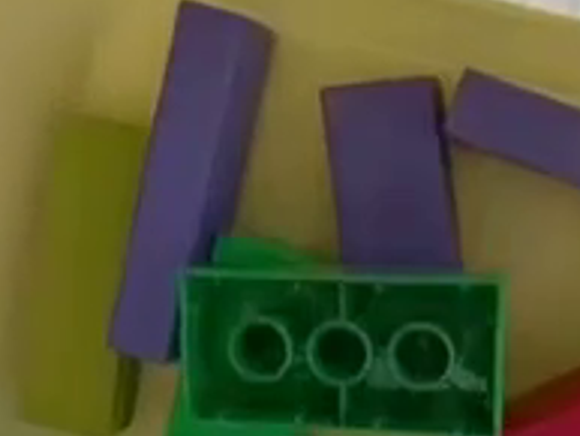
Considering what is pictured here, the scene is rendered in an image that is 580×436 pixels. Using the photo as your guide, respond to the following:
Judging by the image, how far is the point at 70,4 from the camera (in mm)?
239

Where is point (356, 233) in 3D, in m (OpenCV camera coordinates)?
(0.015, 0.004, 0.215)

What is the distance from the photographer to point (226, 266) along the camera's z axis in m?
0.216

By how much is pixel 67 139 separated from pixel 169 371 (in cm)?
6.0

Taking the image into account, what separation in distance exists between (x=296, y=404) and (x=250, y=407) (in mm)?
10

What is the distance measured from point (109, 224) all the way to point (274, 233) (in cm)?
3.8

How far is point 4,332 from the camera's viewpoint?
0.250 metres

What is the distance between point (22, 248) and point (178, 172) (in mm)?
58

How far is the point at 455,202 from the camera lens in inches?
8.85

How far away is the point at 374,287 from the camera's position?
19.6 cm

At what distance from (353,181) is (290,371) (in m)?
0.043

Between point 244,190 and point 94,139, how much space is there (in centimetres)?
3.6

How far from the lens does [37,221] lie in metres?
0.252

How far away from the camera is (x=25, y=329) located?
0.811 feet

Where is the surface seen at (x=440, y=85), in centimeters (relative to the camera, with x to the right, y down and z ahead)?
(3.3, -2.8, 21.7)

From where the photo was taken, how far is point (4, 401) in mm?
248

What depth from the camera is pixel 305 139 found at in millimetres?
235

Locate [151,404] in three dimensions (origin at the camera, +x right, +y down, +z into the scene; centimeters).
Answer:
(-3.4, 4.7, 24.7)
